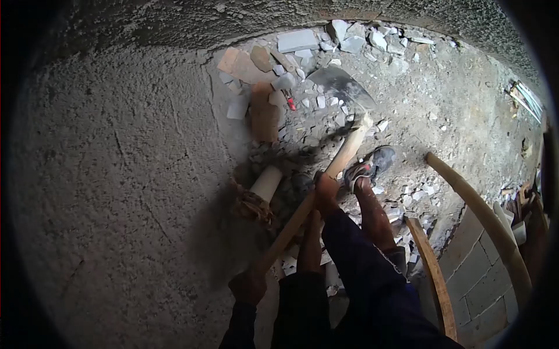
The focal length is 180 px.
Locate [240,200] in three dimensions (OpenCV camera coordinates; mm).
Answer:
(-135, 87, 558)

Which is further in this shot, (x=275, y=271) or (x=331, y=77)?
(x=275, y=271)

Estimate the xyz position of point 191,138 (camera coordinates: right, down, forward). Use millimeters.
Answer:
(-281, -107, 494)

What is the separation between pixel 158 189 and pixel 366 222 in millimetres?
629

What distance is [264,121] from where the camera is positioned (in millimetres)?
731

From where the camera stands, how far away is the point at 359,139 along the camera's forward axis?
0.542 m

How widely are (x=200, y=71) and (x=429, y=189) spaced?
1.161 metres

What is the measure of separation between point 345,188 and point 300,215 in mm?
460

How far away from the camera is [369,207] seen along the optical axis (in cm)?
57.4

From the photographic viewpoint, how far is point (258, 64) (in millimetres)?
553

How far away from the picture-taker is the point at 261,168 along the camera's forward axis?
33.34 inches

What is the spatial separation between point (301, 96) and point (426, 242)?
899 mm

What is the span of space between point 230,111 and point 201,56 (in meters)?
0.264

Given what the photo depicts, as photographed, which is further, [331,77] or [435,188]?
[435,188]

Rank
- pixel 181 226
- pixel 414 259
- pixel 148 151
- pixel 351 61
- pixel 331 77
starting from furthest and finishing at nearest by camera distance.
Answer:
pixel 414 259
pixel 351 61
pixel 331 77
pixel 181 226
pixel 148 151

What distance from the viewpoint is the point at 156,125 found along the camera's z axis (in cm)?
35.5

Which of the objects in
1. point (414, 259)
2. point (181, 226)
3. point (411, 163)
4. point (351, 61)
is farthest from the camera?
point (414, 259)

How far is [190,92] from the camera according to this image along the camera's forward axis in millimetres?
485

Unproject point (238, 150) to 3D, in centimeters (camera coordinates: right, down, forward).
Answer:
(-19.9, -10.0, 79.0)

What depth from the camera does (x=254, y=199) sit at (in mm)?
564

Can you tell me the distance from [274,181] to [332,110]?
0.355m

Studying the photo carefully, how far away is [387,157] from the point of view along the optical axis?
66.7 cm

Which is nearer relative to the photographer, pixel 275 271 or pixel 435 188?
pixel 435 188
